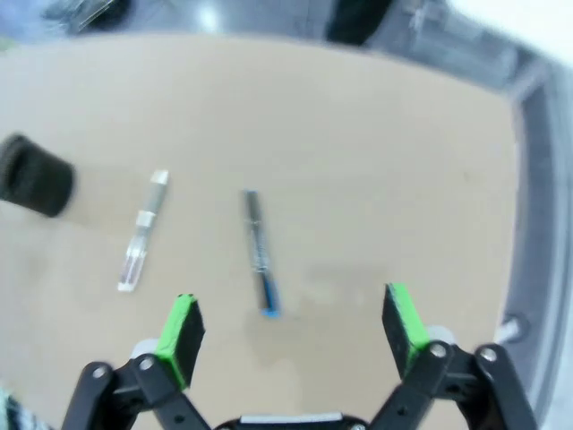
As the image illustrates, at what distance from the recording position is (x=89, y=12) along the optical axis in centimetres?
151.6

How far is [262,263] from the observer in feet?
1.066

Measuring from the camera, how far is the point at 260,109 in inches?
14.35

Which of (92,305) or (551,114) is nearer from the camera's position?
(92,305)

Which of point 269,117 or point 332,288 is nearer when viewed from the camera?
point 332,288

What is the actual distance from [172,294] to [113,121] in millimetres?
242

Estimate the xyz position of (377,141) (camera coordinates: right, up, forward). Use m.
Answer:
(0.102, 0.092, 0.349)

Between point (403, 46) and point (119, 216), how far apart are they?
1.565 meters

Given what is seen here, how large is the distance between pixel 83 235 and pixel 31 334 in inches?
6.61

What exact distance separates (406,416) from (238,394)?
27.8 cm

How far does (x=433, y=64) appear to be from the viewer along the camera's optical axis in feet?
4.549

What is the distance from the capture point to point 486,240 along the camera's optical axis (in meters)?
0.318

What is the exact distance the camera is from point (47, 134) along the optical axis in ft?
1.256

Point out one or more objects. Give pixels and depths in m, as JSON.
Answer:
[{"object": "silver-white pen", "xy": [144, 231], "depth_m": 0.340}]

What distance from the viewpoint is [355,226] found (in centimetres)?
33.0

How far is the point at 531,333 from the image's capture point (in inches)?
42.51

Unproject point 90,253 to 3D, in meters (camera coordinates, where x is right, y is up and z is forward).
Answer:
(-0.235, -0.036, 0.341)
